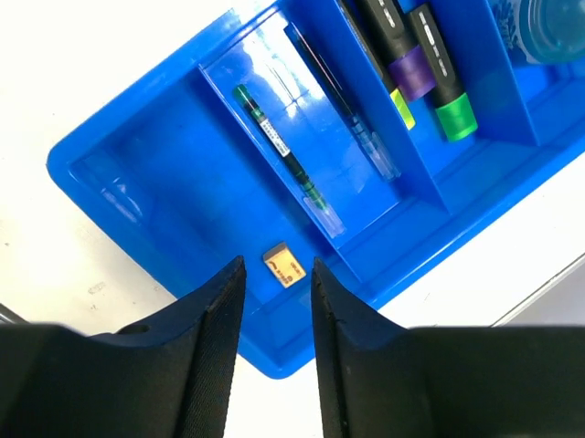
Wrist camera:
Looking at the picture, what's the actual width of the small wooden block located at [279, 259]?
21 mm.
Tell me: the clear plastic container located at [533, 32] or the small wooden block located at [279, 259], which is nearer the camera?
The clear plastic container.
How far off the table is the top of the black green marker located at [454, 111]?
21 mm.
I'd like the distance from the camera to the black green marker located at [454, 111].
279 mm.
